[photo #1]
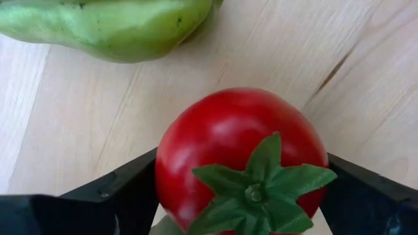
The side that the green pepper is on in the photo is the left.
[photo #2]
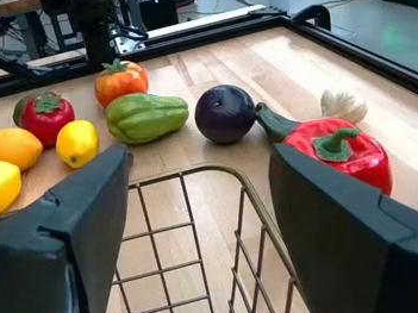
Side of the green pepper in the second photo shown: left.
